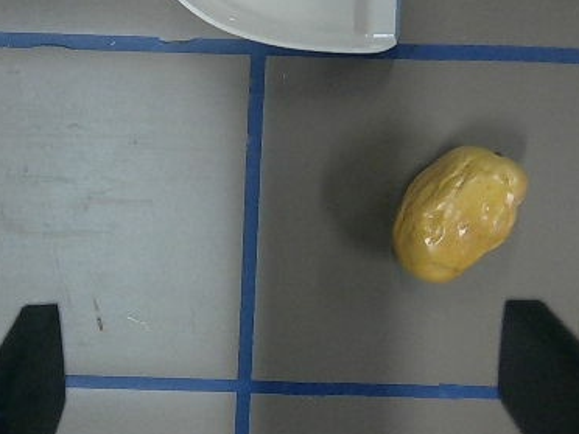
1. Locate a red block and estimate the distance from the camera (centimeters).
Not found
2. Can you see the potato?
Yep
